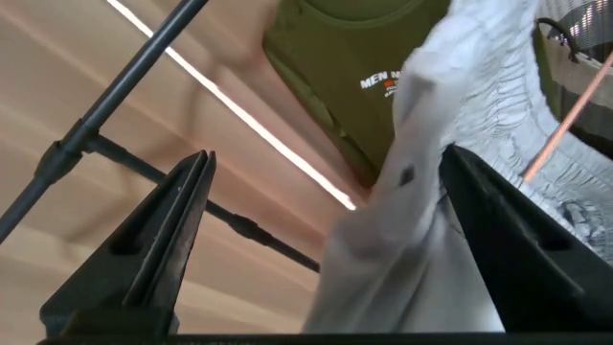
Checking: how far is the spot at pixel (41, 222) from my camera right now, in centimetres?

54

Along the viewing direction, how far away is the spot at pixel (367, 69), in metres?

0.58

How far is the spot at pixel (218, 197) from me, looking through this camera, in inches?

29

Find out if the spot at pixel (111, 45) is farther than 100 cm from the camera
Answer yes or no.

No.

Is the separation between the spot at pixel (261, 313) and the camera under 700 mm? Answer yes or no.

No.

